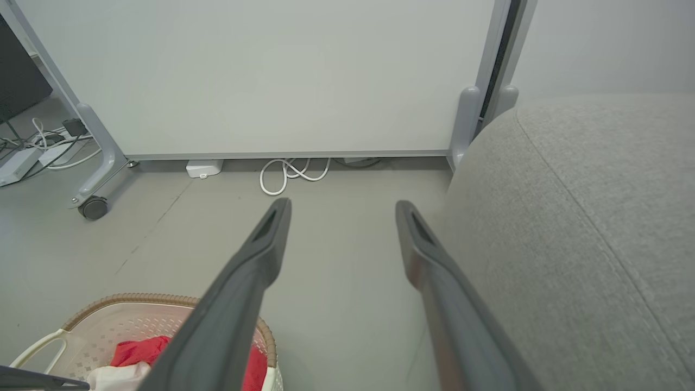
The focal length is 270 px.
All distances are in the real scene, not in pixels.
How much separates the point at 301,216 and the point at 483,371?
2.021ft

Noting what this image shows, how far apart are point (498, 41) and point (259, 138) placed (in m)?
0.581

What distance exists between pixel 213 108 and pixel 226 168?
0.219 meters

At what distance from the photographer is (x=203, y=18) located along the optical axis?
0.514 metres

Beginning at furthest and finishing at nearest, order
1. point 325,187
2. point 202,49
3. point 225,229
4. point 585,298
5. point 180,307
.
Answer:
point 325,187 → point 225,229 → point 202,49 → point 180,307 → point 585,298

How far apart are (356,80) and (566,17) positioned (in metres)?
0.409

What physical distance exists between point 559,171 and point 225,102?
26.04 inches

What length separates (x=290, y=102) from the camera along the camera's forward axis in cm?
62.5

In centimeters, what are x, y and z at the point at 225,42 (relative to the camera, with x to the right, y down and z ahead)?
(-24.8, -31.8, 54.2)

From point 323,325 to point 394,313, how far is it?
0.419 ft

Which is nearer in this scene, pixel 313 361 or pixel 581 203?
pixel 581 203

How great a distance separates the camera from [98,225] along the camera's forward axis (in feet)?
2.226

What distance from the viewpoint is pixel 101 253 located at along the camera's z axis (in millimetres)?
609

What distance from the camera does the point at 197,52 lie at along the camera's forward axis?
1.836ft

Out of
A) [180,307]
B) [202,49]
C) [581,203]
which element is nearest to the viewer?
[581,203]

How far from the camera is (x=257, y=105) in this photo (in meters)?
0.635

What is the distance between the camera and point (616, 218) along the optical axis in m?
0.160

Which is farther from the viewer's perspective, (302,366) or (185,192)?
(185,192)

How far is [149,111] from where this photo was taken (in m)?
0.666

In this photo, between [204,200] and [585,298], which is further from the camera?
[204,200]

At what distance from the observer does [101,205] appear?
0.692 meters

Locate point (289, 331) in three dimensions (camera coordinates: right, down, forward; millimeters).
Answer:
(-96, 238, 459)

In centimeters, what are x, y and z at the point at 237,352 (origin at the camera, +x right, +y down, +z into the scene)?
(-2.5, 3.7, 6.1)
